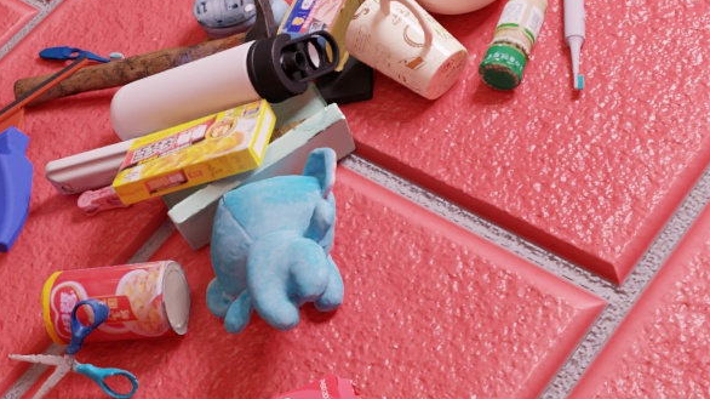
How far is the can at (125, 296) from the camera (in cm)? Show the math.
Opposite edges: (41, 308), (189, 296)
Physical span across the line of sight ≈ 13.4 cm
Span in the image = √((189 − 41)² + (308 − 296)²) = 148 px
Focal length ≈ 1110 px
Depth = focal length × physical span / span in the image = 1110 × 13.4 / 148 = 100.5 cm
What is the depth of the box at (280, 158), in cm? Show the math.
Opposite edges: (170, 219), (341, 110)
Physical span across the line of sight ≈ 19.3 cm
Span in the image = √((341 − 170)² + (219 − 110)²) = 203 px
Depth = focal length × physical span / span in the image = 1110 × 19.3 / 203 = 105.5 cm
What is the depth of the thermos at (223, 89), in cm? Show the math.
Opposite edges: (110, 116), (338, 50)
Physical span across the line of sight ≈ 23.7 cm
Span in the image = √((338 − 110)² + (116 − 50)²) = 237 px
Depth = focal length × physical span / span in the image = 1110 × 23.7 / 237 = 111.0 cm
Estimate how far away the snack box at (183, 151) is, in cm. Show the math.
Opposite edges: (115, 176), (272, 130)
Physical span across the line of sight ≈ 15.3 cm
Span in the image = √((272 − 115)² + (176 − 130)²) = 164 px
Depth = focal length × physical span / span in the image = 1110 × 15.3 / 164 = 103.6 cm
